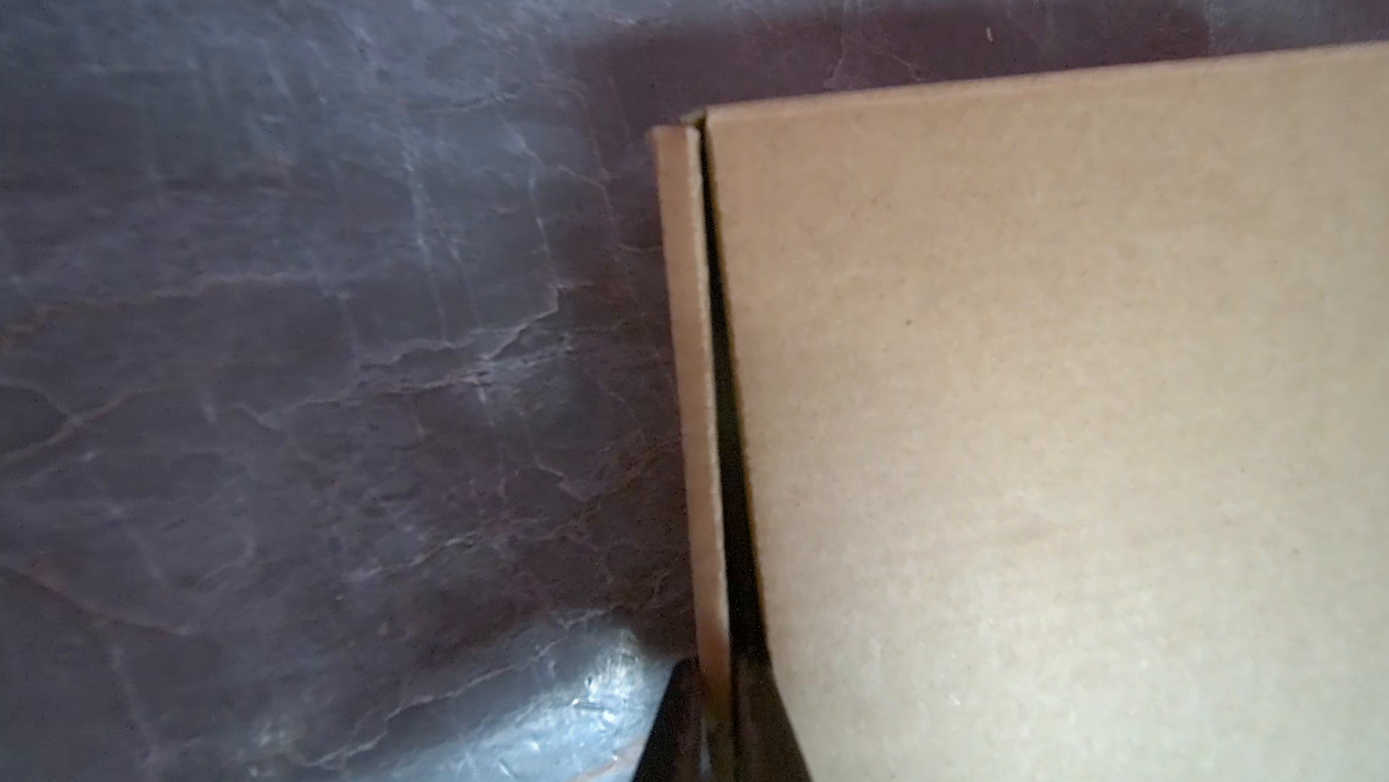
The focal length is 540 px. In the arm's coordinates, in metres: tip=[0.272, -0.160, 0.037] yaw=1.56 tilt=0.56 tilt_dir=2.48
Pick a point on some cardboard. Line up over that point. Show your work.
Cardboard: at (1115, 308)
Spot straight below the gripper: (665, 613)
Error right in the picture ≈ 0.070 m
Error up in the picture ≈ 0.063 m
Picture right, in the arm's axes = (cos(yaw), sin(yaw)) = (cos(1.56), sin(1.56)) = (0.011, 1.000)
Picture up, in the arm's axes = (-sin(yaw), cos(yaw)) = (-1.000, 0.011)
Move = error right × picture right + error up × picture up = 0.070 × (0.011, 1.000) + 0.063 × (-1.000, 0.011) = (-0.062, 0.071) m
Goal = tip + move = (0.272, -0.160) + (-0.062, 0.071) = (0.210, -0.089) m
Length of the move = √((-0.062)² + 0.071²) = 0.094 m
Already lined up (within 0.02 m)? 0.094 ≥ 0.02, so no
